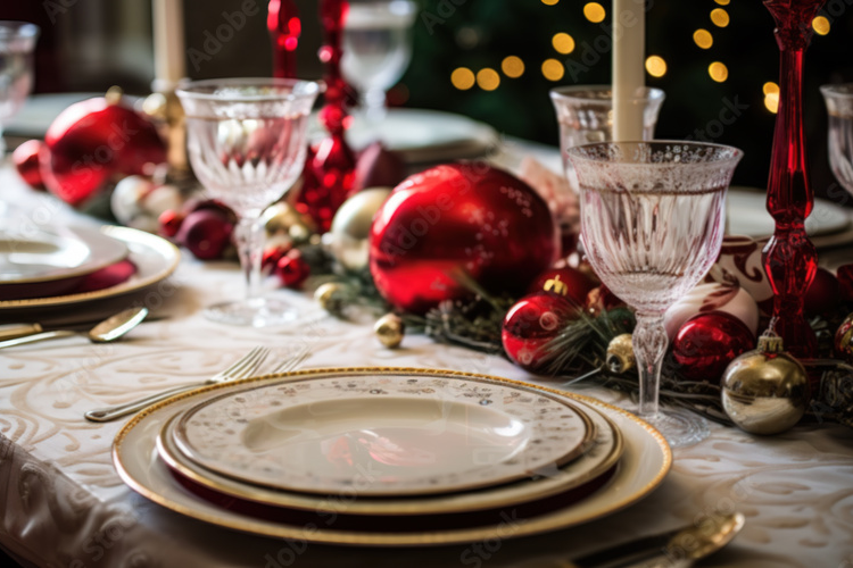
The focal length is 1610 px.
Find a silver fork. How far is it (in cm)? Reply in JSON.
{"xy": [217, 378], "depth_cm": 105.4}
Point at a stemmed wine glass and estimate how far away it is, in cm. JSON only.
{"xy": [653, 241], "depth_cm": 92.9}
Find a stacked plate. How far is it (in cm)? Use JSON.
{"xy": [391, 454], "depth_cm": 88.7}
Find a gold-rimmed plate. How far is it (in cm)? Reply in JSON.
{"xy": [586, 509], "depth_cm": 82.2}
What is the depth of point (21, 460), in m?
0.938
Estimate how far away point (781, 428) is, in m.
0.947
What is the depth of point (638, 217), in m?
0.930
